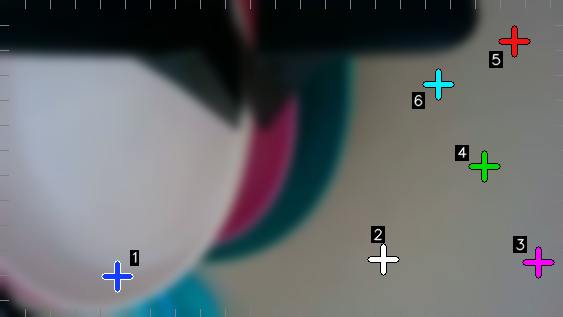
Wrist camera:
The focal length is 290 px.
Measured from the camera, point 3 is 17.9 centimetres away.
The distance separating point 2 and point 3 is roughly 9.4 centimetres.
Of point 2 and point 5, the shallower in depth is point 5.
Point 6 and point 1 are 18.9 centimetres apart.
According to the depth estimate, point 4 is 15.9 centimetres from the camera.
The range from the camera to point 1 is 14.2 centimetres.
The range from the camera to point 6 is 14.5 centimetres.
